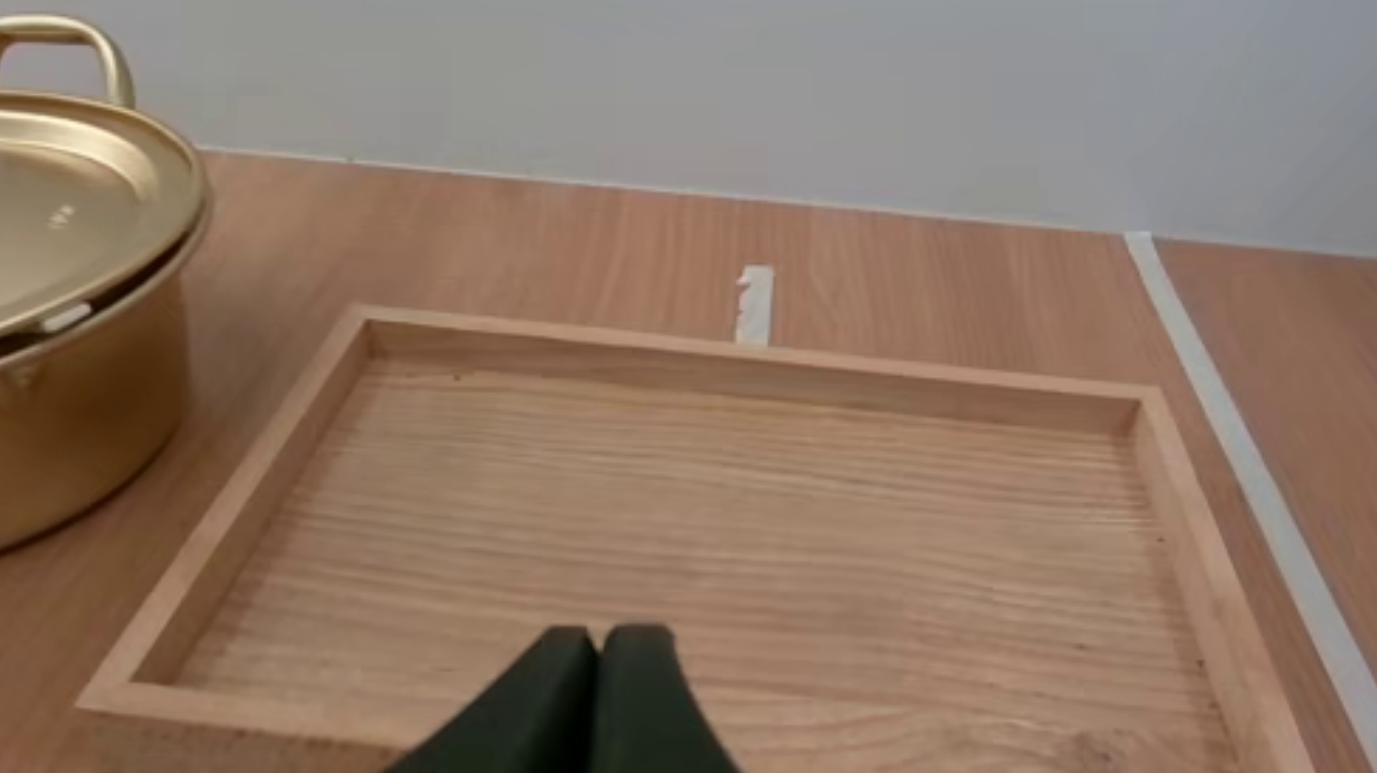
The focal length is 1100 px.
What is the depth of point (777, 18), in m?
0.438
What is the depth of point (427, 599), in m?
0.273
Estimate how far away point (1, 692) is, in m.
0.252
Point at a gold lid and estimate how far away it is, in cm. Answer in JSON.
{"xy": [49, 196], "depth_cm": 30.0}
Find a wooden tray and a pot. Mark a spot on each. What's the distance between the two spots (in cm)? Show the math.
Wooden tray: pixel (952, 599), depth ~ 28.6 cm
Pot: pixel (4, 351), depth ~ 24.5 cm
Gap in the image plane ~ 23.1 cm
Depth gap = 28.6 - 24.5 = 4.1 cm
Straight-line distance = sqrt(gap in the image plane**2 + depth gap**2) = sqrt(23.1**2 + 4.1**2) = 23.5 cm
